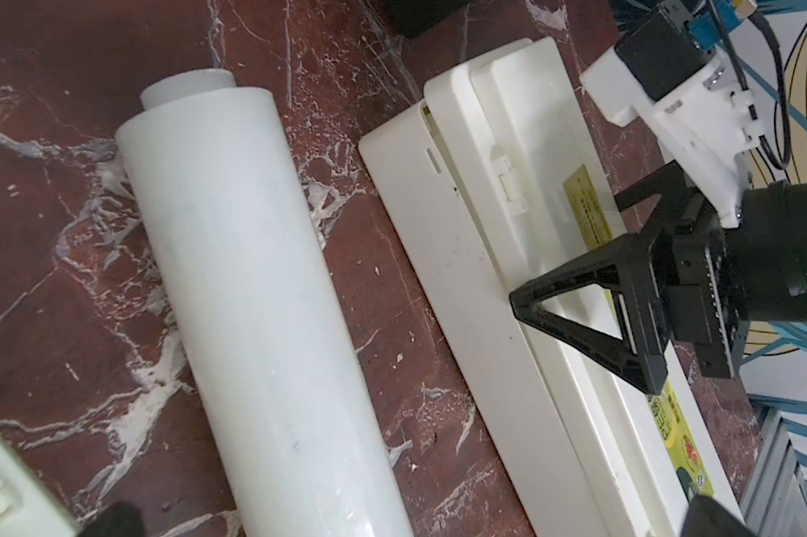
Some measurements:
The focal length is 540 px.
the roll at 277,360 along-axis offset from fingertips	107 mm
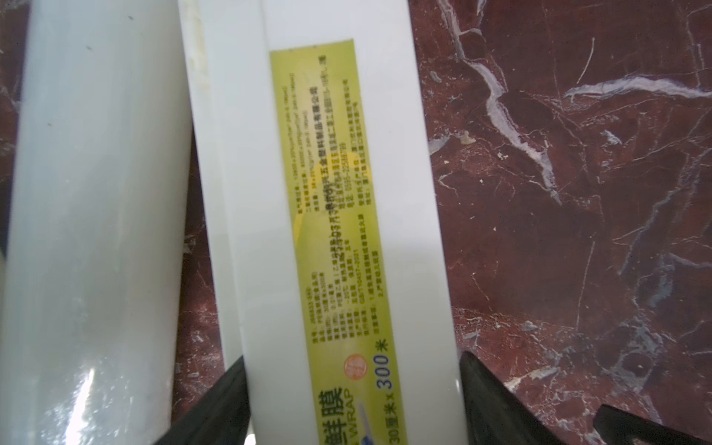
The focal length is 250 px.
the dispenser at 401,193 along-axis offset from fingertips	12 mm
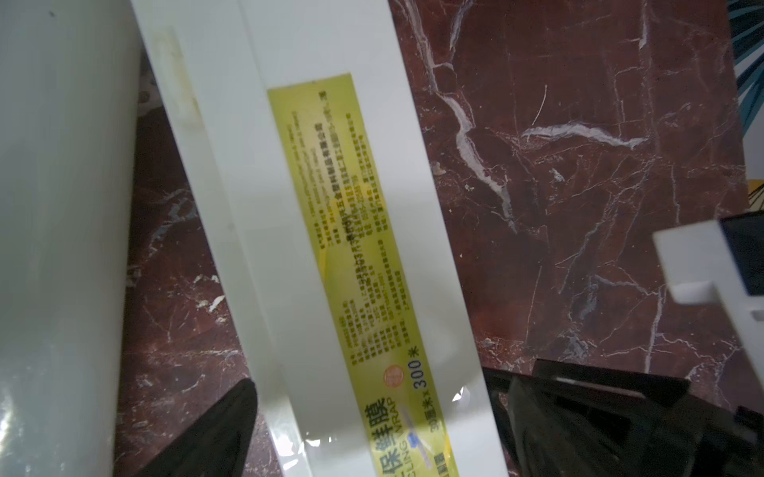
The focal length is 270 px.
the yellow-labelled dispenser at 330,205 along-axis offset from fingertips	26 mm
